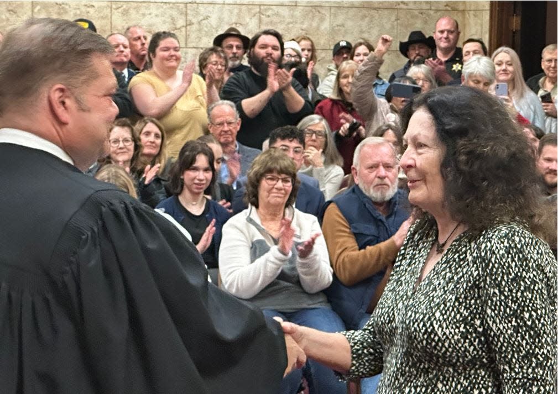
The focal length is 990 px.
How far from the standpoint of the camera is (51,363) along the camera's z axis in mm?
2053

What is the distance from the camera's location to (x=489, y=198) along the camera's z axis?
2539mm

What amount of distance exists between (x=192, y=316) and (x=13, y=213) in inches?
17.9

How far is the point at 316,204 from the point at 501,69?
2.65 meters

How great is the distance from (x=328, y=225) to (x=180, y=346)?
9.96 ft

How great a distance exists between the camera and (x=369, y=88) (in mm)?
7543

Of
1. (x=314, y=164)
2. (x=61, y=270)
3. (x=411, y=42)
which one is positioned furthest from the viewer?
(x=411, y=42)

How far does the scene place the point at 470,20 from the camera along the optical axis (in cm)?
1232

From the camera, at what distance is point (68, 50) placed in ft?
7.20

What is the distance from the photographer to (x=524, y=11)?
12.1m

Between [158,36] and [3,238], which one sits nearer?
[3,238]

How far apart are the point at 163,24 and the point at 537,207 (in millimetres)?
9533

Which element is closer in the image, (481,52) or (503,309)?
(503,309)

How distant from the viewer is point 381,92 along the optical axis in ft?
29.4

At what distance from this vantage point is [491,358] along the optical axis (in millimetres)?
2441

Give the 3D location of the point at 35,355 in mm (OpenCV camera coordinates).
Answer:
(-504, 327, 2053)

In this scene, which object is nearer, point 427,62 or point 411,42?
point 427,62

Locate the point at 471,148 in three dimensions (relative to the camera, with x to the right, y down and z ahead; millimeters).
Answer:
(492, -124, 2541)

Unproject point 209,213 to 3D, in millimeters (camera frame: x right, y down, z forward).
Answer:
(-412, 95, 5875)

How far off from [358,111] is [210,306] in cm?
550

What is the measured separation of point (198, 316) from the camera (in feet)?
7.36

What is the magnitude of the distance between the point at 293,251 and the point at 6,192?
311cm

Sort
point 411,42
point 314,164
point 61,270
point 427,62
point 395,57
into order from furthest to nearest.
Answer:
1. point 395,57
2. point 411,42
3. point 427,62
4. point 314,164
5. point 61,270
